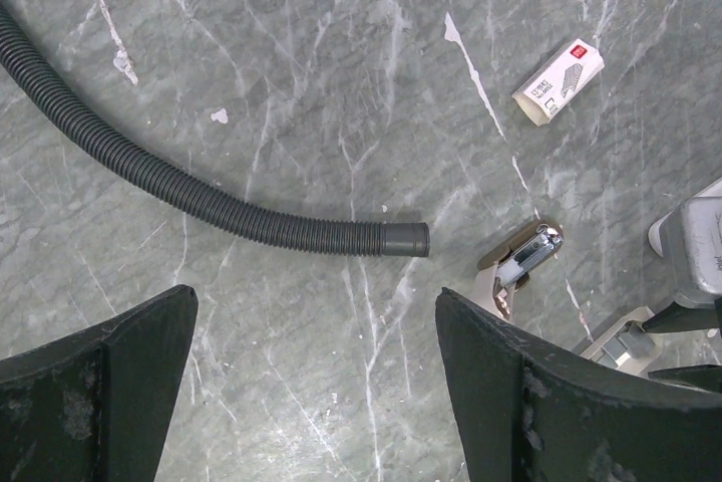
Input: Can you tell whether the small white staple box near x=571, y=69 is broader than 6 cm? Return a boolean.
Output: false
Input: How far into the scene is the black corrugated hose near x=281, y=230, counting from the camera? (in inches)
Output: 11.7 in
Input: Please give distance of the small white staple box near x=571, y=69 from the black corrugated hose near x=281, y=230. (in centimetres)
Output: 22.6 cm
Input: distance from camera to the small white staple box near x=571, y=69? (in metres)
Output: 0.292 m
